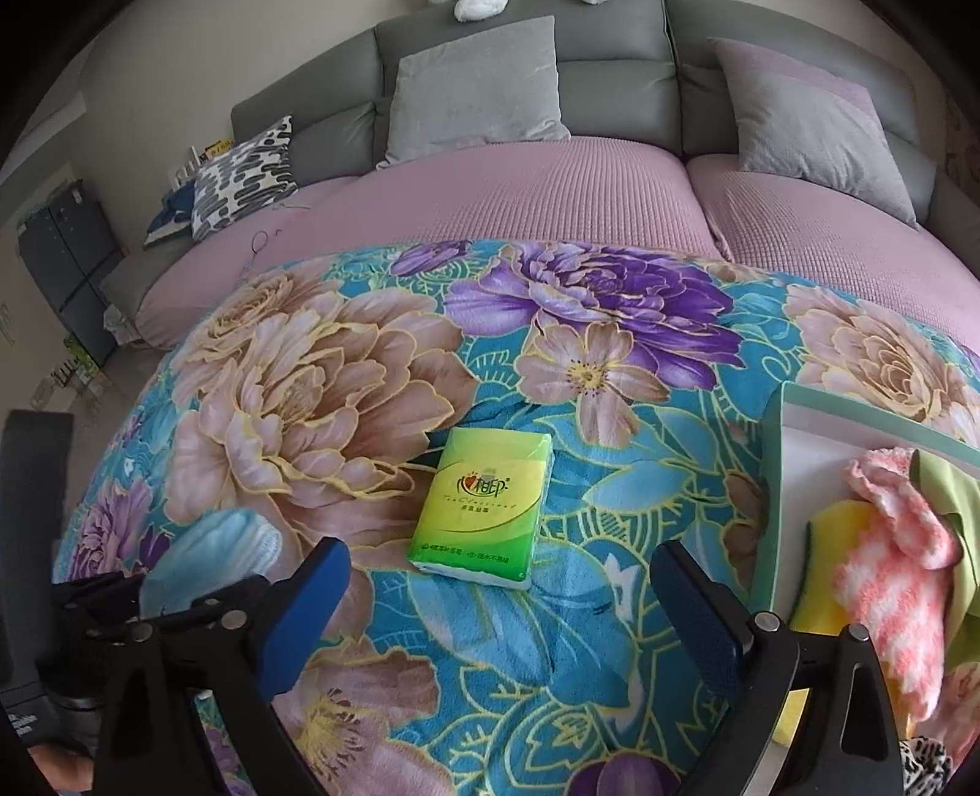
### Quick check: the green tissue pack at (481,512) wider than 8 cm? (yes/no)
No

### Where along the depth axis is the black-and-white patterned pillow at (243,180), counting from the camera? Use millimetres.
731 mm

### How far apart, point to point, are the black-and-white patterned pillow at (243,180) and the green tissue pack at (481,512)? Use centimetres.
122.1 cm

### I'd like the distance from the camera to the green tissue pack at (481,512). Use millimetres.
141 mm

